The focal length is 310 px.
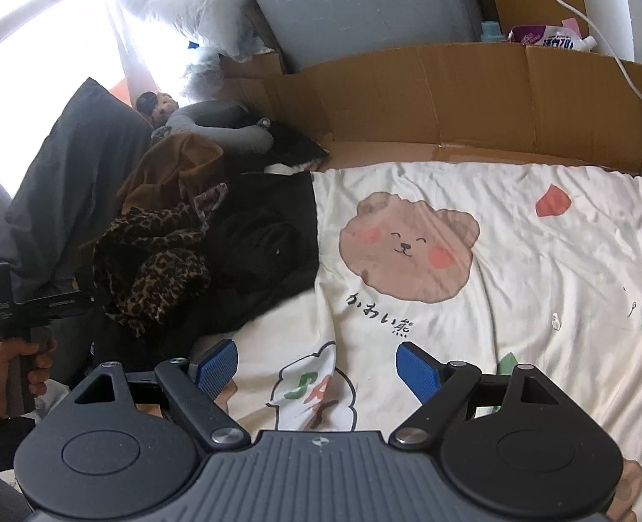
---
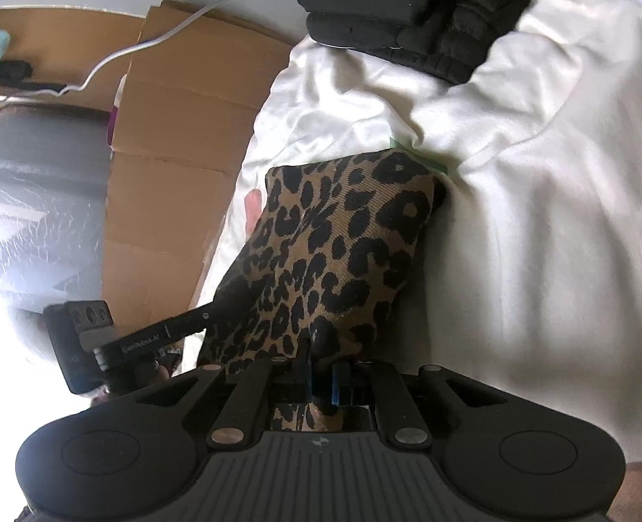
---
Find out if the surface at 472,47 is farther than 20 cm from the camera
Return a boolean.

false

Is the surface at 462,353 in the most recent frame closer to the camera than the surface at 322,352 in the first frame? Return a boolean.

true

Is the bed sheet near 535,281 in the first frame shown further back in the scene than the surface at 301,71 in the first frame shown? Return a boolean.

false

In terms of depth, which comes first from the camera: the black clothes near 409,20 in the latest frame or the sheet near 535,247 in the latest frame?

the sheet

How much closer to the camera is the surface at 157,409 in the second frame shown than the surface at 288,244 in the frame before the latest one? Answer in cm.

39.9 cm

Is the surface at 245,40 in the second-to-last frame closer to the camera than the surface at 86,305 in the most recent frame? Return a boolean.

false

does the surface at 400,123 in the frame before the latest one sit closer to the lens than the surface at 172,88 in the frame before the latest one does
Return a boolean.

true

